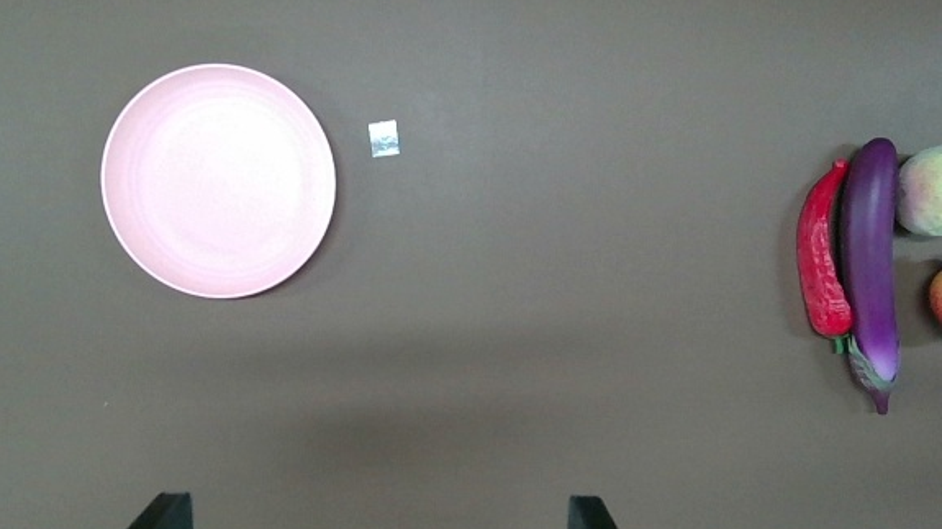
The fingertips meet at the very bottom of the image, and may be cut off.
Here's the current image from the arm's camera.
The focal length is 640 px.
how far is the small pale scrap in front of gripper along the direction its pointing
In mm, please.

about 412 mm

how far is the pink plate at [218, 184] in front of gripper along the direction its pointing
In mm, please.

about 402 mm

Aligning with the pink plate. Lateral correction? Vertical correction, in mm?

left 170 mm, up 102 mm

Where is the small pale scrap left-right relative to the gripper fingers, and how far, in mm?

left 26 mm

